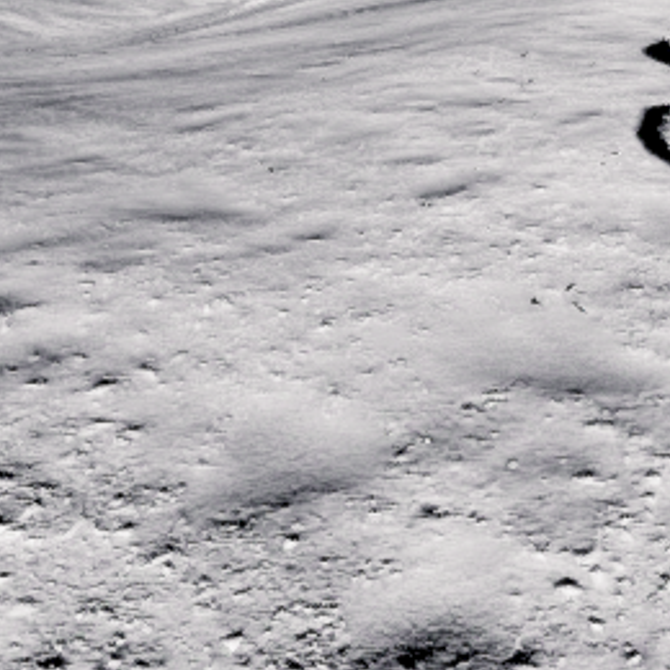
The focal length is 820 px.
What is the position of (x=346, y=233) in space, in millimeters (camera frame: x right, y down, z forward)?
(124, -863, 6853)

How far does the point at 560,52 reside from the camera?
11519mm

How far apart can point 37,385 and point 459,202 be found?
3638 millimetres

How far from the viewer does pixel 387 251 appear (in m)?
6.45

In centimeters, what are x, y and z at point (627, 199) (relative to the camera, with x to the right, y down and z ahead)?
(261, -120, 695)

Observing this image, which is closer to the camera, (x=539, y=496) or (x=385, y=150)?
(x=539, y=496)

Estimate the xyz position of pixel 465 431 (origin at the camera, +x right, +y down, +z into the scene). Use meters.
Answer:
(0.71, 0.49, 4.43)

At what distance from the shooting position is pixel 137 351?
5.39 metres

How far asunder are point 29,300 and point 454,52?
7913mm

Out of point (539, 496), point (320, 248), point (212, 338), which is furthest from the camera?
point (320, 248)

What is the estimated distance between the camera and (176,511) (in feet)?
13.6

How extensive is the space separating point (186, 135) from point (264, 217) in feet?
10.6

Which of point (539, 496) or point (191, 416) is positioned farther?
point (191, 416)

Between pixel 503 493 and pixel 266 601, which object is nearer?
pixel 266 601

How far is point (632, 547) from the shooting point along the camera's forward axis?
11.9 feet

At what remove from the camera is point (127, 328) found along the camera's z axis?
5664mm

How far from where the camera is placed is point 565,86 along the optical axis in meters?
10.1

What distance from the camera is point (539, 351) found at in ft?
16.5

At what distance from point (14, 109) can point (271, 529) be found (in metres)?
11.2

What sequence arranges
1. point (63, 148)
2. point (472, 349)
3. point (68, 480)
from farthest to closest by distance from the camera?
point (63, 148) > point (472, 349) > point (68, 480)

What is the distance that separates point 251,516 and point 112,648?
0.76 metres

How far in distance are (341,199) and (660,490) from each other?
4.44 metres

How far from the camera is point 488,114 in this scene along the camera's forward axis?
931cm
